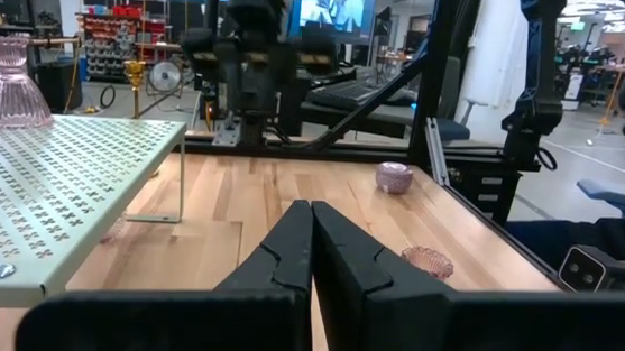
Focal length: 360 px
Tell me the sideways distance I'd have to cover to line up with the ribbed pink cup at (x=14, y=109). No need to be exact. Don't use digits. Left two hundred fifty-nine millimetres.
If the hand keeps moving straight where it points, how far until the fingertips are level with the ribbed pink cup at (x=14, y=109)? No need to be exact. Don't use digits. Two hundred thirty-four millimetres.
